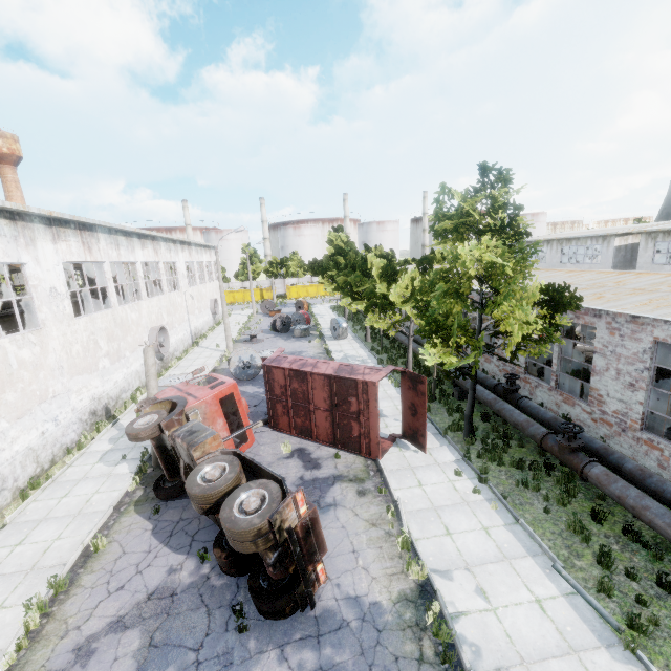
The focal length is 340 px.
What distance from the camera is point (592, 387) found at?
1291cm

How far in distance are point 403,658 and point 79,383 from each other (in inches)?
648

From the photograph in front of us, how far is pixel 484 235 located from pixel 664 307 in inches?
247

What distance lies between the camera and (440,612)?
707 centimetres

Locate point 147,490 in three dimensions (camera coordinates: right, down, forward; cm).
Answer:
(-653, 536, 1163)

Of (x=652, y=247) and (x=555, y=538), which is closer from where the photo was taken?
(x=555, y=538)

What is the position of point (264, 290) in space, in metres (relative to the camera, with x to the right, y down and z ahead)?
(-13.54, -8.52, 64.19)

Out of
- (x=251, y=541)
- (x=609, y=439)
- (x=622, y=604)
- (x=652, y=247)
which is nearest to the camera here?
(x=251, y=541)

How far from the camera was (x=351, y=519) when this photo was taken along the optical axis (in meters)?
9.74

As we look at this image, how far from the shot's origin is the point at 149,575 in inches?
330

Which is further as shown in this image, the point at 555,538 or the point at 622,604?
the point at 555,538

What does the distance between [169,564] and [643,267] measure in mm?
42976

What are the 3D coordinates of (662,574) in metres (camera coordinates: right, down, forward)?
(7.01, 5.12, 7.20)

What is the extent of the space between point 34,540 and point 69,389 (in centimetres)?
689

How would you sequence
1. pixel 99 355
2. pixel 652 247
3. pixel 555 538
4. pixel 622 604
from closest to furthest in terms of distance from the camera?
pixel 622 604
pixel 555 538
pixel 99 355
pixel 652 247

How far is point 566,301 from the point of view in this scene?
35.4ft

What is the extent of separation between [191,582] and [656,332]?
14967mm

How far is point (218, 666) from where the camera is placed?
6387 mm

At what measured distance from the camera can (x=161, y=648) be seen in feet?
22.1

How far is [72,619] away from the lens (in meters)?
7.44

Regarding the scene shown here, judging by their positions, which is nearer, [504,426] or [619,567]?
[619,567]

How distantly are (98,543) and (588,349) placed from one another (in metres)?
28.3

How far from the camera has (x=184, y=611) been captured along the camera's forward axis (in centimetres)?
744
